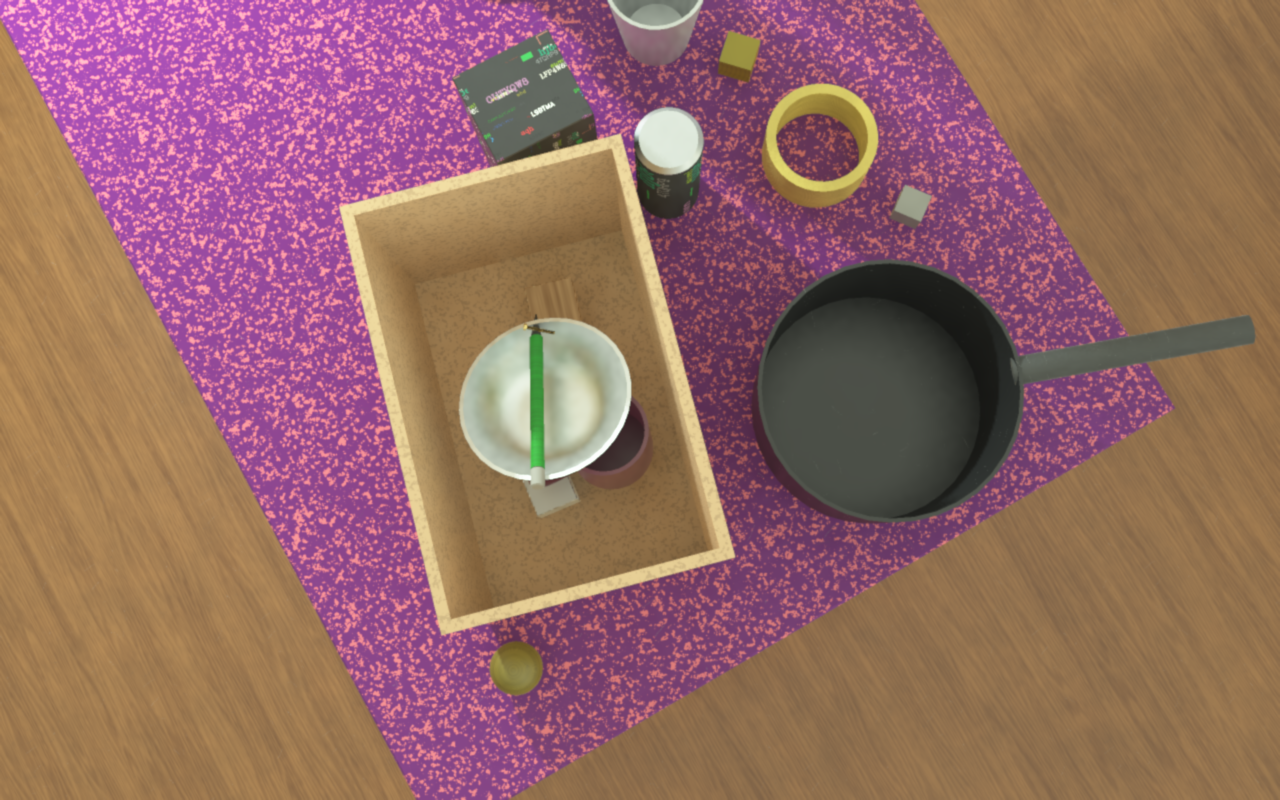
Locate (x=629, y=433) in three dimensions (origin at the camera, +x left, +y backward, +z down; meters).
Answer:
(0.009, -1.050, 0.027)

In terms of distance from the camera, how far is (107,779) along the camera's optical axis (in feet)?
5.852

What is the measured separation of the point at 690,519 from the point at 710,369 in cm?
12.8

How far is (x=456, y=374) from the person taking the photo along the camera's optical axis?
108.4 centimetres

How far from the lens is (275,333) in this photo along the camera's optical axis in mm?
1094

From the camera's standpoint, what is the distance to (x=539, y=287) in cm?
105.2

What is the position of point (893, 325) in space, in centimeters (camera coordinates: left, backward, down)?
(-21.4, -108.1, -6.3)

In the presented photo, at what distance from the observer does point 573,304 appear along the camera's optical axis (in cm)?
104.9

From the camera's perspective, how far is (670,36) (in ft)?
3.406

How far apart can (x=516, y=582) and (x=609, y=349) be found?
0.755 feet

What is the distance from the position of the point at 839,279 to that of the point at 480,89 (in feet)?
1.020

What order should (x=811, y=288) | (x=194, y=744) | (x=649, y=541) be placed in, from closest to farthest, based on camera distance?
(x=811, y=288) → (x=649, y=541) → (x=194, y=744)

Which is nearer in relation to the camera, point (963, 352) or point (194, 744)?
point (963, 352)

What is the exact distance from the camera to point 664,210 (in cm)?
107.0

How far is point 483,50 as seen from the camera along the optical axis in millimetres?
1123

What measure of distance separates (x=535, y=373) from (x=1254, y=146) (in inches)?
54.63

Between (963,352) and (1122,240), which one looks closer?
(963,352)
